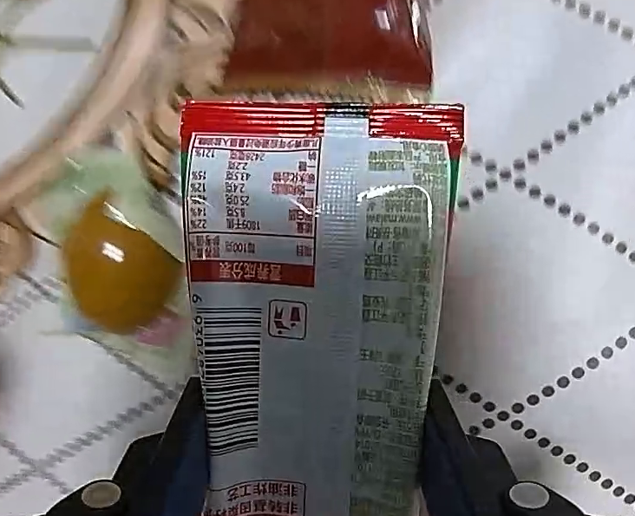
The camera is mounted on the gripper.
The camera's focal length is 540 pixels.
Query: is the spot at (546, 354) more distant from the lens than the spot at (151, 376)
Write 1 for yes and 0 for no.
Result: 0
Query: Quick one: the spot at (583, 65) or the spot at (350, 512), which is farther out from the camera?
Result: the spot at (583, 65)
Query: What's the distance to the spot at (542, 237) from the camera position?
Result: 15.6cm
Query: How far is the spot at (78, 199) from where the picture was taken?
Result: 18.9cm
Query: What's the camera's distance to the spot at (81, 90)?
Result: 19.0cm
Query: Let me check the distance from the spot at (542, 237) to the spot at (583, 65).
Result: 6.2cm
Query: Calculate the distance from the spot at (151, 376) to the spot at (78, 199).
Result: 7.4cm
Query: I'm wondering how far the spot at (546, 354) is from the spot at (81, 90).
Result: 19.6cm
